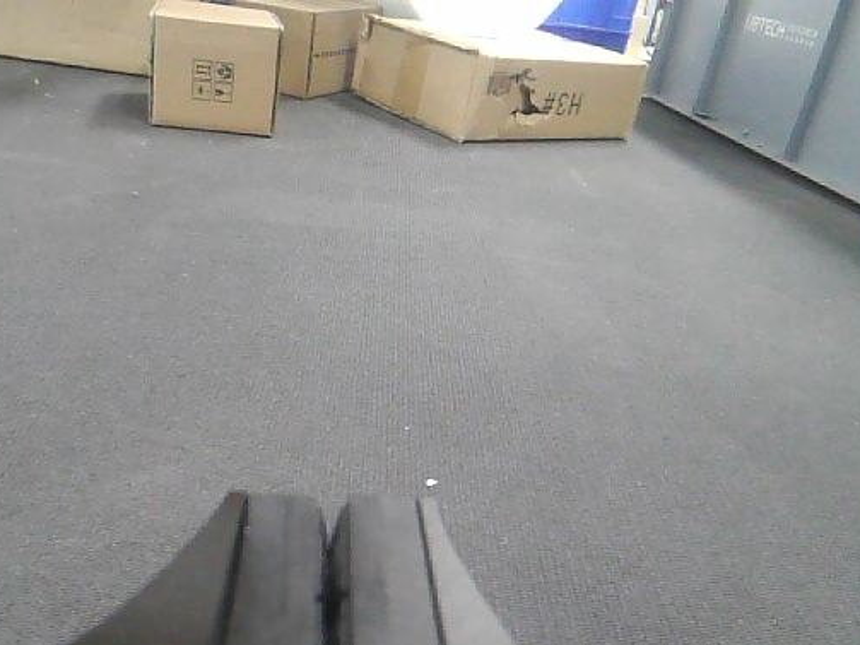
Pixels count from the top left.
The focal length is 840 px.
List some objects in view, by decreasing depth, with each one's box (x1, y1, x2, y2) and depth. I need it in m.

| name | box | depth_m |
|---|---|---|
| small cardboard box | [234, 0, 381, 98] | 0.996 |
| small cardboard box | [352, 15, 646, 142] | 0.902 |
| small cardboard box | [150, 0, 282, 135] | 0.777 |

